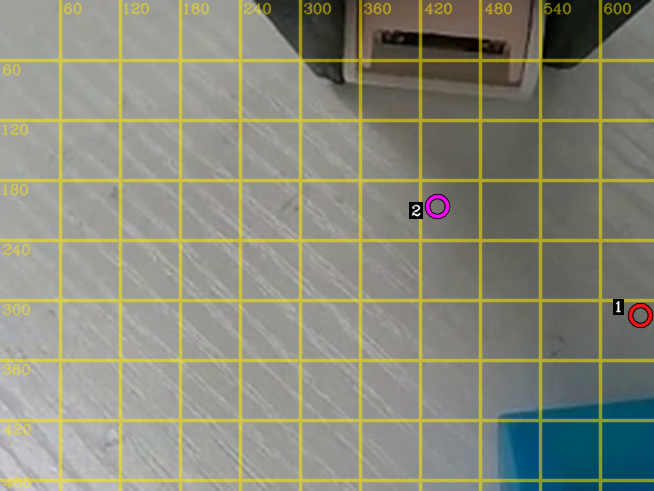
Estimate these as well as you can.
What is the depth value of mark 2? Mark 2 sits about 5.5 inches away.
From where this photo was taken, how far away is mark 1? Mark 1 sits about 5.2 inches away.
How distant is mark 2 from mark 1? approx 1.3 inches
